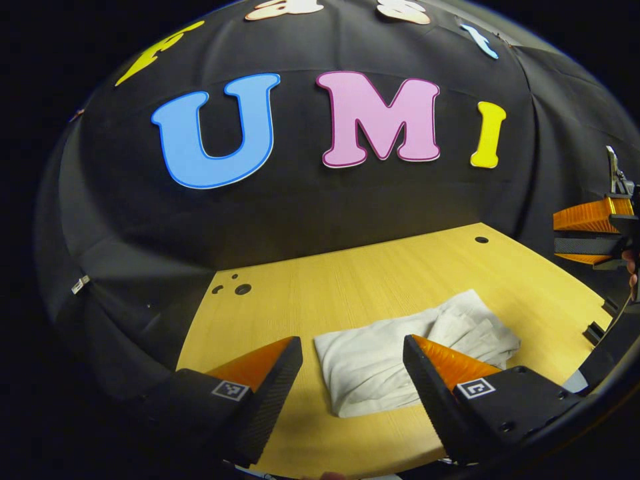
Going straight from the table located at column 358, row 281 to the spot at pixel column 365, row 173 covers 14 in.
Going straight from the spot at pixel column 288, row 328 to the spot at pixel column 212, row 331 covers 9 in.
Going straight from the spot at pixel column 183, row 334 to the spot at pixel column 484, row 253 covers 45 in.
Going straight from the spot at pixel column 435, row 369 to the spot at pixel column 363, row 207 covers 20 in.
